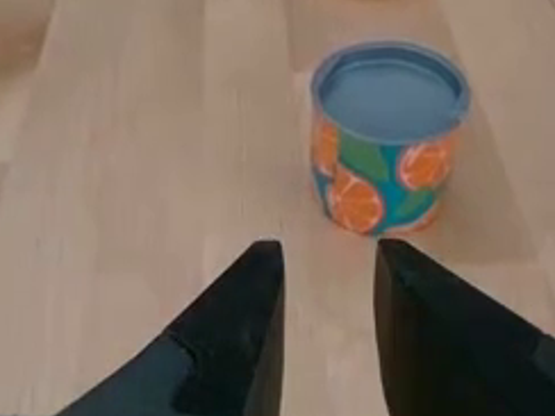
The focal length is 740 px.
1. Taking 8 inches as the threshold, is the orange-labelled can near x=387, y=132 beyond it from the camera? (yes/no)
yes
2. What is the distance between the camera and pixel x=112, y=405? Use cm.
Estimated at 6.2 centimeters.
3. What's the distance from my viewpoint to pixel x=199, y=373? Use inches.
I'd estimate 2.7 inches.
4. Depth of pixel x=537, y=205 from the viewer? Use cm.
Approximately 33.4 centimeters.
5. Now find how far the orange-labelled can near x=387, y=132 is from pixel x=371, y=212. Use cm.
Somewhere around 3.7 centimeters.
